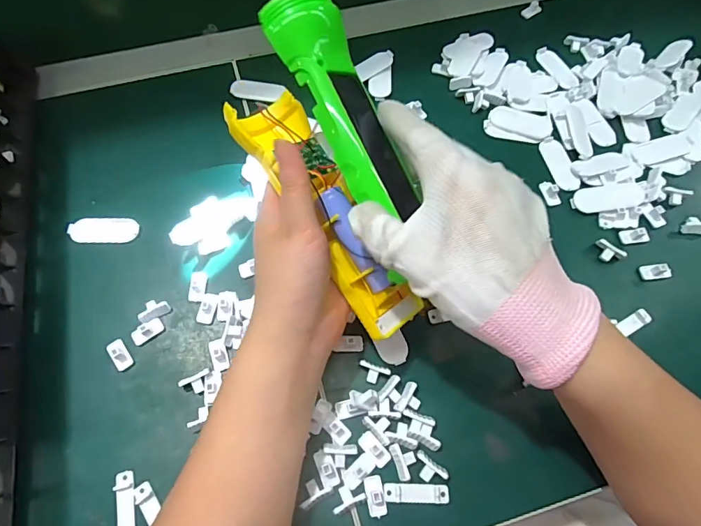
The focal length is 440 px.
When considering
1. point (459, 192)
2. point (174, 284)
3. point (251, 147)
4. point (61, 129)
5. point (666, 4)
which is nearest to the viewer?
point (459, 192)

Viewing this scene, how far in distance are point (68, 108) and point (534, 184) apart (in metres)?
0.396

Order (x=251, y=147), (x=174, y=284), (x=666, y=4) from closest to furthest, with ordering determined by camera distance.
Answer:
1. (x=251, y=147)
2. (x=174, y=284)
3. (x=666, y=4)

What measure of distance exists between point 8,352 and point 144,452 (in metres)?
0.108

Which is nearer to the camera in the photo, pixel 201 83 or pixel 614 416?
pixel 614 416

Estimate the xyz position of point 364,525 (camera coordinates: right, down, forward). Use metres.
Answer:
(0.007, 0.147, 0.253)

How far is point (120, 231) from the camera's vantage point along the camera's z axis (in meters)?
0.313

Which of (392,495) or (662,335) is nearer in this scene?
(392,495)

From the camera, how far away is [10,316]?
0.276m

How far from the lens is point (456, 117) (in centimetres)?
37.2

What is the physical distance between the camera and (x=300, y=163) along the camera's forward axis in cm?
22.6

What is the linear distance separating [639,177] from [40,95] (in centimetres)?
50.0

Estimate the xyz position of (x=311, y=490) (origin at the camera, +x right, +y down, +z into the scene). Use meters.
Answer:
(-0.023, 0.129, 0.254)

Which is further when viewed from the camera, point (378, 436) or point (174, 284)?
point (174, 284)

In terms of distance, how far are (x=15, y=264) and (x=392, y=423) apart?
276 millimetres

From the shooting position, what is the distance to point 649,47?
410 mm

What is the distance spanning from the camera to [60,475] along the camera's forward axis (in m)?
0.254

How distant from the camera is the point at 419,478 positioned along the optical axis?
0.261m

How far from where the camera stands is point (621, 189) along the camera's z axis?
1.117ft

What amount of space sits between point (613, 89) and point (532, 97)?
68 mm

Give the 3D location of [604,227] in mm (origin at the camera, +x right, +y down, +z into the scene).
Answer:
(189, -27, 336)

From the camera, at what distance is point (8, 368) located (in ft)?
0.862

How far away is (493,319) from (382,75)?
0.271 m
